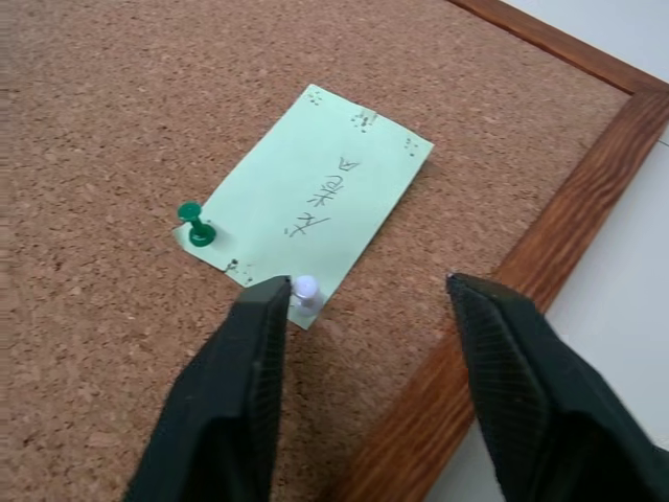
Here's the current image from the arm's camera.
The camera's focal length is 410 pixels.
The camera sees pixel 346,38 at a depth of 18.4 cm.
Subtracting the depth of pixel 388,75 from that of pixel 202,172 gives -3.5 cm.
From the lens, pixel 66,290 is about 11.3 cm away.
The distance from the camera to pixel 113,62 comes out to 16.2 cm.
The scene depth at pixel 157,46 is 17.0 cm.
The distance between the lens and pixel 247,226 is 12.7 cm.
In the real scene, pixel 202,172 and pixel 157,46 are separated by 7.3 cm, point to point.
